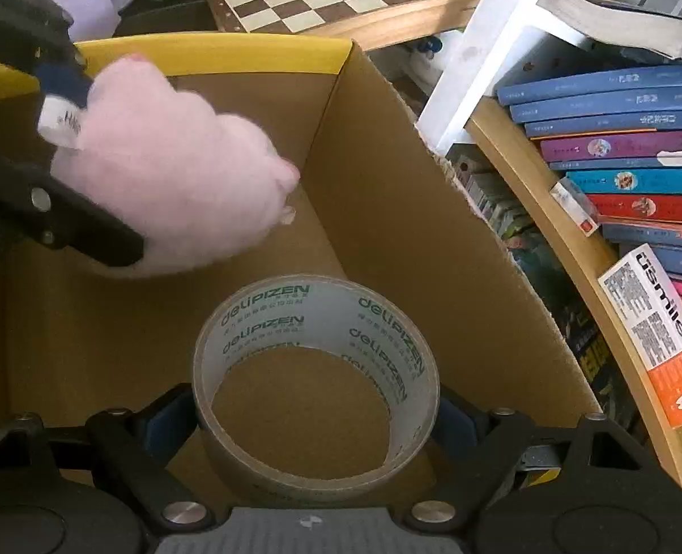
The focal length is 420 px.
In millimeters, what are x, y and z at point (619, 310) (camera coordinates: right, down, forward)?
(224, 24, 285)

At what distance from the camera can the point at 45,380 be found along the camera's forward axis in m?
0.175

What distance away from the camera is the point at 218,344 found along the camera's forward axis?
0.130 meters

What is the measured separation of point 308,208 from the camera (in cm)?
29.3

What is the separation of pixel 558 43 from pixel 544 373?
35.1cm

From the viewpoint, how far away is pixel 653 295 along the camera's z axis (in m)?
0.260

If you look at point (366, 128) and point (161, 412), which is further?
point (366, 128)

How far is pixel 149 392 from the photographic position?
19.5 cm

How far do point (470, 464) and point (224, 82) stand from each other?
0.680ft

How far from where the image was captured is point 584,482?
0.056m

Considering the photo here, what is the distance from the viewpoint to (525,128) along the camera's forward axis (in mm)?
399

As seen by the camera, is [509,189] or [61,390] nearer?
[61,390]

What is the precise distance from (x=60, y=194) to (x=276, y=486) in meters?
0.101

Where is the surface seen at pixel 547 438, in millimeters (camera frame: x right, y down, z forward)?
(45, 34, 79)

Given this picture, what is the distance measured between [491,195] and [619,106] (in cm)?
17.3

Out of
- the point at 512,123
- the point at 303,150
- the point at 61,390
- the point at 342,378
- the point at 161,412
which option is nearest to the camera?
the point at 161,412

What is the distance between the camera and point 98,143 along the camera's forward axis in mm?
110

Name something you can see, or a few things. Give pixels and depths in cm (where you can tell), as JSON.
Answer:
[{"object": "box floor", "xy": [68, 331]}, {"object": "pig", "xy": [175, 184], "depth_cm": 13.0}]
